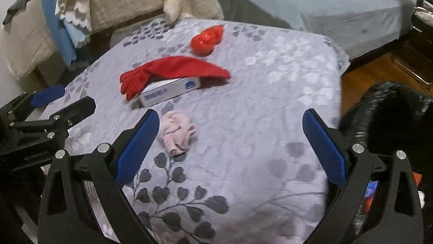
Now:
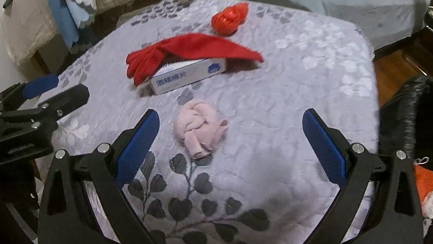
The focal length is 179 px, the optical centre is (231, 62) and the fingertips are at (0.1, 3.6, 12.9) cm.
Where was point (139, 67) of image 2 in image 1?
[130, 85]
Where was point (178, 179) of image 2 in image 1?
[160, 172]
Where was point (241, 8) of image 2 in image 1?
[216, 30]
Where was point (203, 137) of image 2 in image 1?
[177, 139]
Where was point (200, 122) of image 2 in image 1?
[175, 127]
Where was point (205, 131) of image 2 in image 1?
[178, 134]
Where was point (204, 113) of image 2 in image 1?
[179, 121]
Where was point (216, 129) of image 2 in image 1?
[185, 132]
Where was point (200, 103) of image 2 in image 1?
[176, 113]
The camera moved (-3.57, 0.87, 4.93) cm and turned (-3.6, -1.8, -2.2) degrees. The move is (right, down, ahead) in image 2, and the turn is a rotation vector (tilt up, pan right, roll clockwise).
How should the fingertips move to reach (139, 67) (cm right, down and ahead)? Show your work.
Same point in image 1: (130, 85)
Lens distortion: too large to triangulate
Depth by eye ≈ 20.4 cm
Right of the camera ≈ -11.6 cm
Down from the camera ≈ 0.7 cm
Offset = (right, down, depth) − fingertips = (-11.6, 0.7, 20.4) − (0.1, 3.6, 12.9) = (-11.7, -2.9, 7.5) cm
Between the fingers? no
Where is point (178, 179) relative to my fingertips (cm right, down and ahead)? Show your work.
Same point in image 1: (160, 172)
Lens distortion: too large to triangulate
Depth by eye ≈ 13.9 cm
Right of the camera ≈ -5.1 cm
Down from the camera ≈ 11.2 cm
Offset = (right, down, depth) − fingertips = (-5.1, 11.2, 13.9) − (0.1, 3.6, 12.9) = (-5.2, 7.6, 1.0) cm
Between the fingers? no
